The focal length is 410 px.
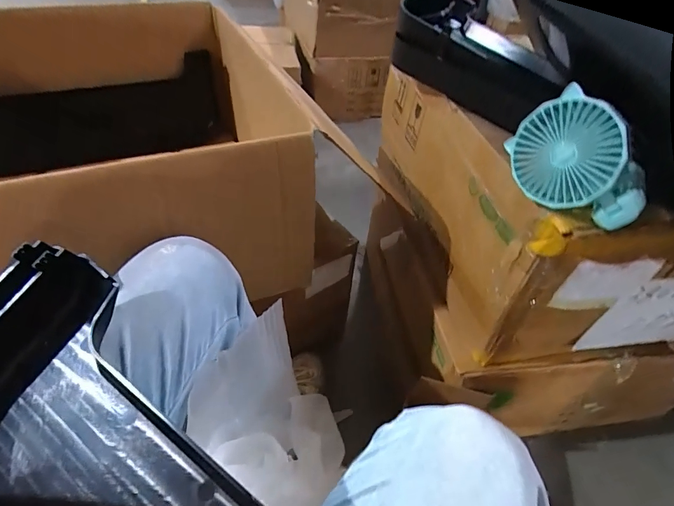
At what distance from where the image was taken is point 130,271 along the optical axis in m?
0.385

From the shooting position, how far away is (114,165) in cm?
39.8

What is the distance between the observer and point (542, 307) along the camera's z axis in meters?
0.492

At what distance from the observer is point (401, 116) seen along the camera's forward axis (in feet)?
2.430

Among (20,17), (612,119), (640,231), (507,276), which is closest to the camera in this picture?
(612,119)

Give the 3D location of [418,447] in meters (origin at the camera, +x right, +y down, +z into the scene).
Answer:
(0.062, 0.150, 0.313)

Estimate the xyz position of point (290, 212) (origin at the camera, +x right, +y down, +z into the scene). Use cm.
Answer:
(-5.4, -4.7, 47.2)

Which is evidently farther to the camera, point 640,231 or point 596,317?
point 596,317

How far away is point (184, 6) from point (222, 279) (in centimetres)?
55.6

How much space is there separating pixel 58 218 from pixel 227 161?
17.8 centimetres

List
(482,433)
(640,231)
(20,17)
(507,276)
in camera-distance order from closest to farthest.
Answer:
1. (482,433)
2. (640,231)
3. (507,276)
4. (20,17)

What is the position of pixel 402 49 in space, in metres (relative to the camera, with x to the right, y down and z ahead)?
(0.102, -0.318, 0.637)

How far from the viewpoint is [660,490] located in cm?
72.8

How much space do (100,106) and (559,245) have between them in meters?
0.854

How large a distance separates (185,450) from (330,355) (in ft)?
2.336

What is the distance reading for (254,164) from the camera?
1.370 ft

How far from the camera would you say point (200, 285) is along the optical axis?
0.403 metres

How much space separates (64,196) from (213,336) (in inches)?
7.81

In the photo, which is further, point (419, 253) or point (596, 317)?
point (419, 253)

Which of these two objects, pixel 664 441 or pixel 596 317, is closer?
pixel 596 317

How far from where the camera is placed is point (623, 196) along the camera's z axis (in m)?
0.363

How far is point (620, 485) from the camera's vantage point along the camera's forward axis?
73.2cm

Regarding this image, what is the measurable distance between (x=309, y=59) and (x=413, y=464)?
1.425 metres
